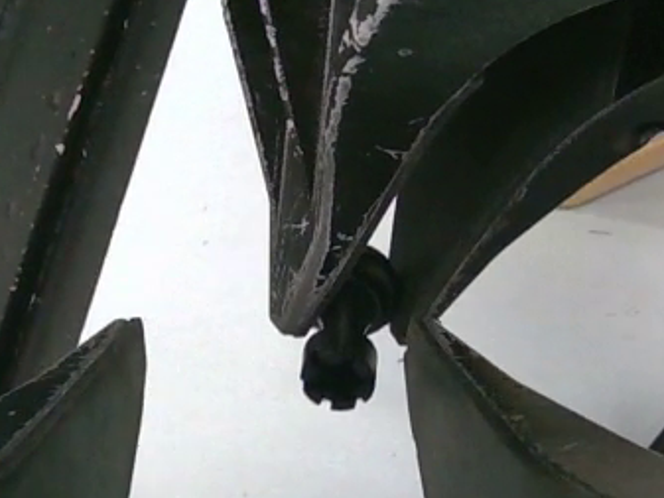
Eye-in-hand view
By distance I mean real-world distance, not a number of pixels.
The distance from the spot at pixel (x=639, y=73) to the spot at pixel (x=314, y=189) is 5.9 cm.
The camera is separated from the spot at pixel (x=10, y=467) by 7.7 cm.
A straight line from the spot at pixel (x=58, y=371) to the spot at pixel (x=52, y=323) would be 29.0 cm long.
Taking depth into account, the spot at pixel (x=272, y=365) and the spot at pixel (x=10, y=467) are 29.4 cm apart.
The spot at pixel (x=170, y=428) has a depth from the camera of 36.4 cm.
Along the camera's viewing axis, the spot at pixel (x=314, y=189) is 14.4 cm out.
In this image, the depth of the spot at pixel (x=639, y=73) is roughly 11.0 cm.
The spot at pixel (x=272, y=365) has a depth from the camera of 37.0 cm.
